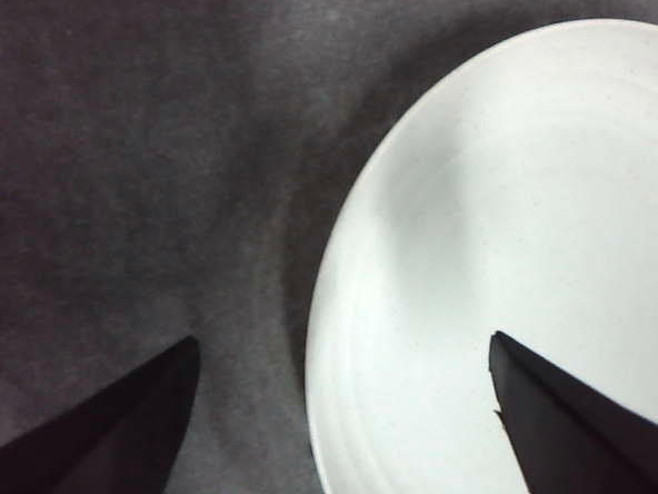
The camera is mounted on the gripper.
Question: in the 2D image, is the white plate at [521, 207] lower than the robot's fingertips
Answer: No.

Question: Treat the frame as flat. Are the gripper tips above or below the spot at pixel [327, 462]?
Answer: Above.

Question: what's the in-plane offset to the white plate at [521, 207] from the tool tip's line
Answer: Right by 59 millimetres; up by 17 millimetres.

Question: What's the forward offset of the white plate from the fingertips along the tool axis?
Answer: 59 millimetres.

